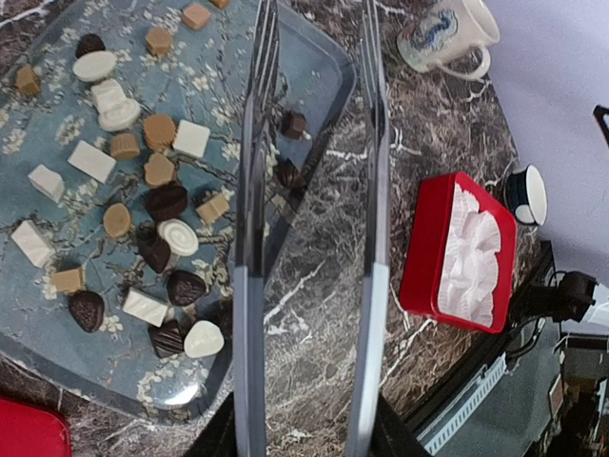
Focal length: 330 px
**Does point (461, 27) lie beyond 200 mm of the camera? Write 1 for yes and 0 for no.**
1

**Which one is more distant from the lens: point (64, 188) or point (177, 93)?**
Point (177, 93).

**What's the length of the vector from point (461, 27) to point (177, 93)? Report lengths in millimeters.**
357 mm.

**Could you estimate how much farther point (225, 215) is from the camera than point (140, 289)? Report lengths in millimeters.**
40 mm.

**What's the z-distance of point (62, 294) from the camera? Report lengths in millimeters.**
214 mm.

**Along the viewing direction, how far away is point (86, 161)? Report lengths in millimeters.**
217 mm.

